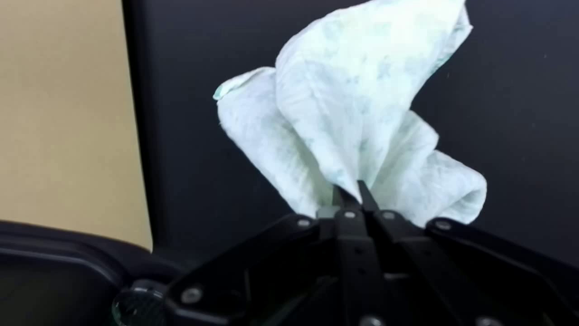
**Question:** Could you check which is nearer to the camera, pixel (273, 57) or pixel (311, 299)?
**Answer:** Pixel (311, 299)

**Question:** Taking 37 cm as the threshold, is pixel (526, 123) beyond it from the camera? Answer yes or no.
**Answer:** No

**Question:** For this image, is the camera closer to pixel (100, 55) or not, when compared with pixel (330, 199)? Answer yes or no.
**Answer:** No

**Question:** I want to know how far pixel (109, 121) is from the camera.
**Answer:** 31.8 cm

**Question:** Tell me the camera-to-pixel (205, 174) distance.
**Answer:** 33.6 cm

